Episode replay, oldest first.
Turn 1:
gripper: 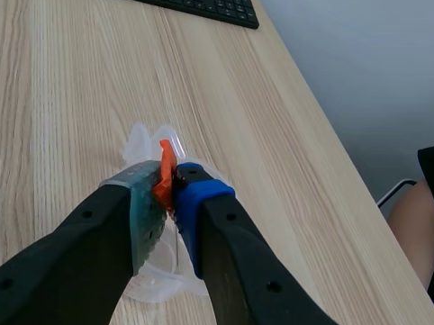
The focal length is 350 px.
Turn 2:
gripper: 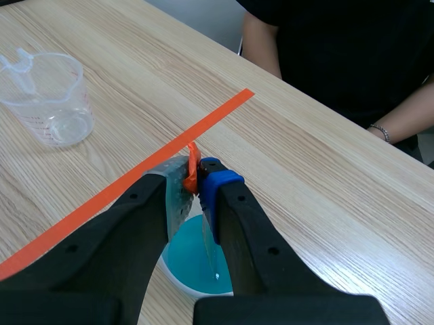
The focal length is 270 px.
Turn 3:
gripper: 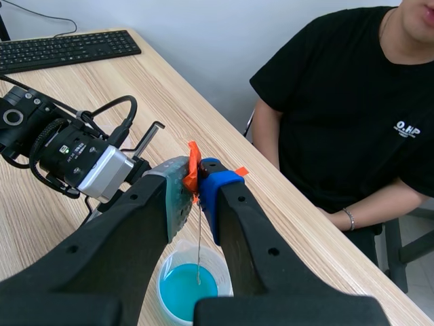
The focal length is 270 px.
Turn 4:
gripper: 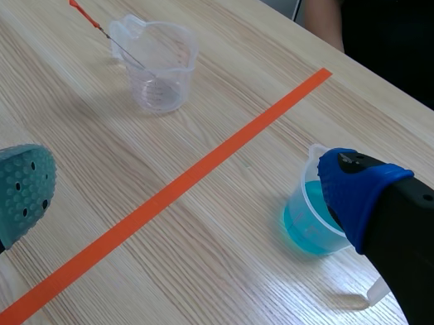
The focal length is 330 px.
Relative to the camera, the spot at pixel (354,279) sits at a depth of 346 millimeters.
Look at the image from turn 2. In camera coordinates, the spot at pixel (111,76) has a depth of 430 millimeters.
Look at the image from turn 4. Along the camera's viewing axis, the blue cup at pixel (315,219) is 288 millimeters out.
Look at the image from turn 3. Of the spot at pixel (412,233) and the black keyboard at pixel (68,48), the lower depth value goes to the black keyboard at pixel (68,48).
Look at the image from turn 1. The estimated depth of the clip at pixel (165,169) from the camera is 126 millimeters.
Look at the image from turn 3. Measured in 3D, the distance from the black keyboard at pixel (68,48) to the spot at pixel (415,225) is 1778 millimeters.
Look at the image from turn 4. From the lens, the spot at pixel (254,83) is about 486 millimeters away.
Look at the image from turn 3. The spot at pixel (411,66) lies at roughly 524 millimeters from the camera.
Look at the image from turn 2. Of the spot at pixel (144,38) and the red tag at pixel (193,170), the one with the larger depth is the spot at pixel (144,38).
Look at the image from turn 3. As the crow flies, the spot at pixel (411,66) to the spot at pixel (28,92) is 643 millimeters.
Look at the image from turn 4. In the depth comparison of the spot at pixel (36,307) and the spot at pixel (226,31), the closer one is the spot at pixel (36,307).
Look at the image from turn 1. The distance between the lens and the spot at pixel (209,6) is 553 millimeters.
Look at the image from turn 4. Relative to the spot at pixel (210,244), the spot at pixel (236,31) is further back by 200 millimeters.
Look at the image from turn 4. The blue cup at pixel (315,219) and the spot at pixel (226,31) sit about 384 millimeters from each other.
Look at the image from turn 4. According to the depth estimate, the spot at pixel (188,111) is 441 millimeters from the camera.
